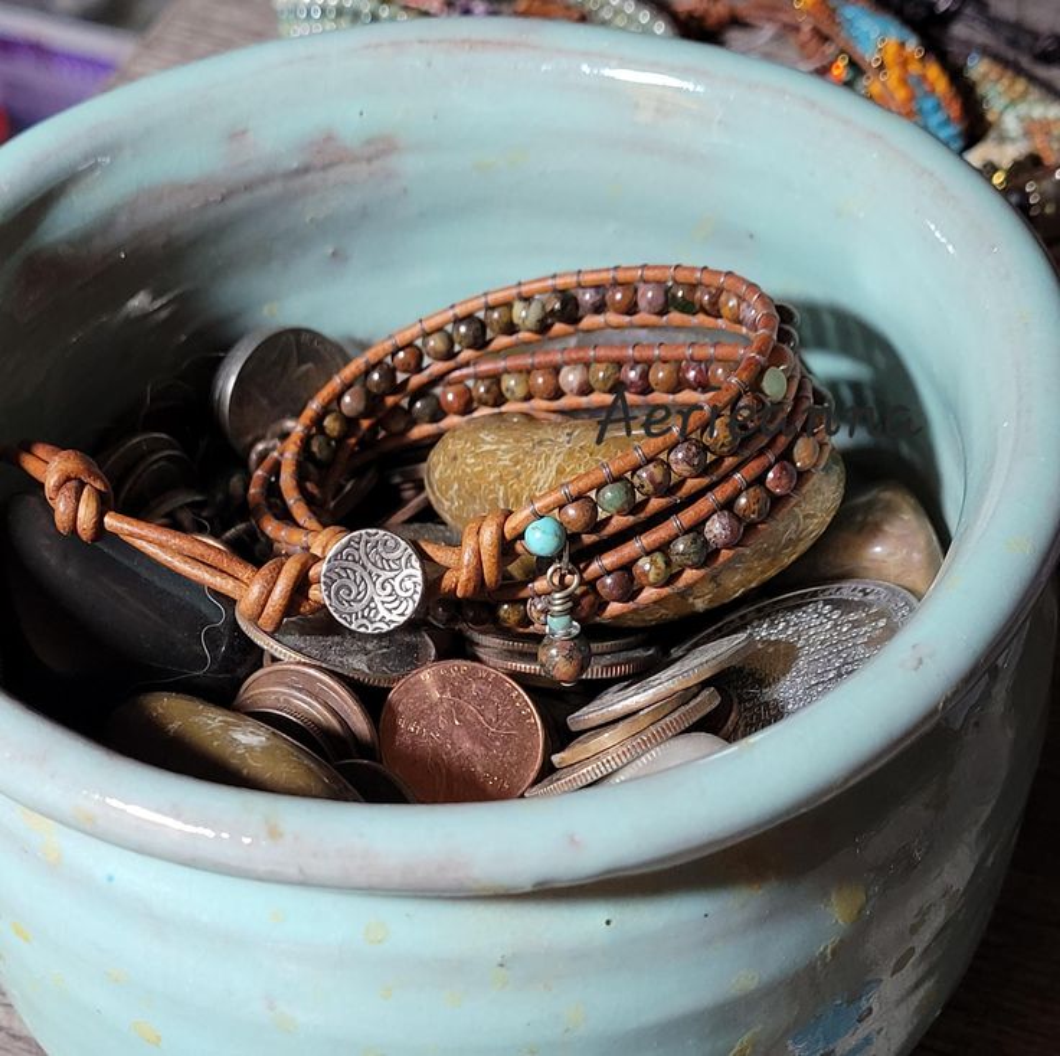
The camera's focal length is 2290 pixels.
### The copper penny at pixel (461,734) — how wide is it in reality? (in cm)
1.9cm

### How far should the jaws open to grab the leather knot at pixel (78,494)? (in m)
0.007m

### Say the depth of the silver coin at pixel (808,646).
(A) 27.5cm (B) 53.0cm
(A) 27.5cm

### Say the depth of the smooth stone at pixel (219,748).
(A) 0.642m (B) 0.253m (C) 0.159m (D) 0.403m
(B) 0.253m

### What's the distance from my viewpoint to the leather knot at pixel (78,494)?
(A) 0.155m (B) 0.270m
(B) 0.270m

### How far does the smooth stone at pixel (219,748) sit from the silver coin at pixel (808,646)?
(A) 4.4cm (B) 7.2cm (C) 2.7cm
(B) 7.2cm

